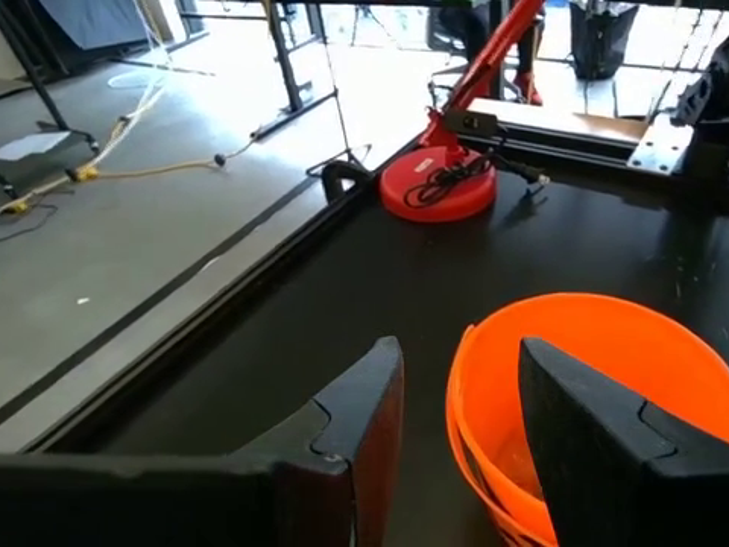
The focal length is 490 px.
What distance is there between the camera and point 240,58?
3.883 meters

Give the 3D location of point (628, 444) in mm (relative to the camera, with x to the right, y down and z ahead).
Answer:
(32, 21, 58)

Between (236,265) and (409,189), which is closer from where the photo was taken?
(409,189)

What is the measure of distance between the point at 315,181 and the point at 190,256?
678 mm

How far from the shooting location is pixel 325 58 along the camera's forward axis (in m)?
3.520

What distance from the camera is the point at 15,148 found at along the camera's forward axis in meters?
2.918

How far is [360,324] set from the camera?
474 mm

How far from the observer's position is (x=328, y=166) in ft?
2.169

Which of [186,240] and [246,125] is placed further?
[246,125]

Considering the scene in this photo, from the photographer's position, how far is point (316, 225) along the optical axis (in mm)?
586

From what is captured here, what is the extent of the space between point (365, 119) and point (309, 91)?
63.2 centimetres

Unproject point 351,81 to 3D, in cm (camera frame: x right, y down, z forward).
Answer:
(-8.1, -126.7, 326.4)

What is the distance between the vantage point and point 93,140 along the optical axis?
9.931 ft

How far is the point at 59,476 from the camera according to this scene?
0.123 feet

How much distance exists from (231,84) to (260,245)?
203.3cm

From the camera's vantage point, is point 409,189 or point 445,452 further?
point 409,189

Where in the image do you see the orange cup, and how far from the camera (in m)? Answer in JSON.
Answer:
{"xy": [652, 350], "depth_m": 0.290}

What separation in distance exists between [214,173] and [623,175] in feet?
7.706
